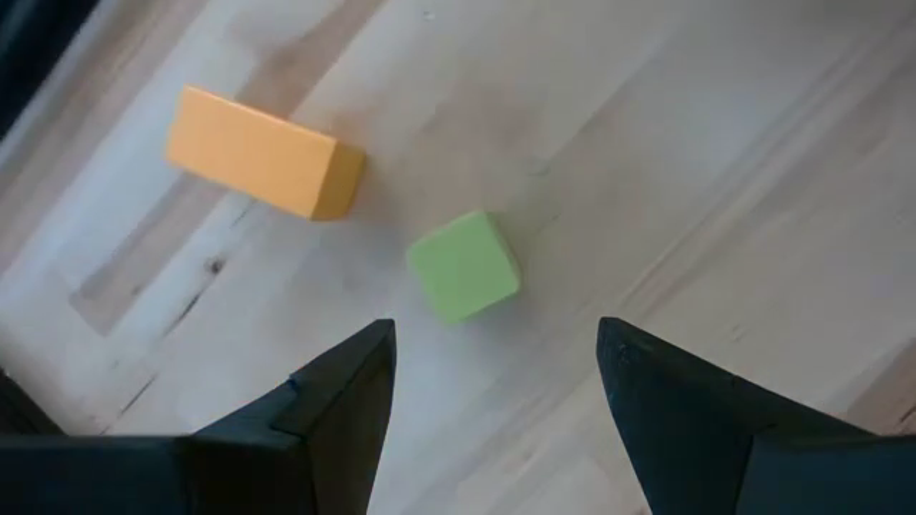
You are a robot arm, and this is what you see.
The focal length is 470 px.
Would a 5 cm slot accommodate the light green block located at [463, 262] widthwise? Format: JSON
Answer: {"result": true}
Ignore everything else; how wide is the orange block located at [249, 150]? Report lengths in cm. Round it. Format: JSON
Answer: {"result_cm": 3}
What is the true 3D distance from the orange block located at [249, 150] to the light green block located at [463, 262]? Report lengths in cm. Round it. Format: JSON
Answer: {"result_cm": 8}
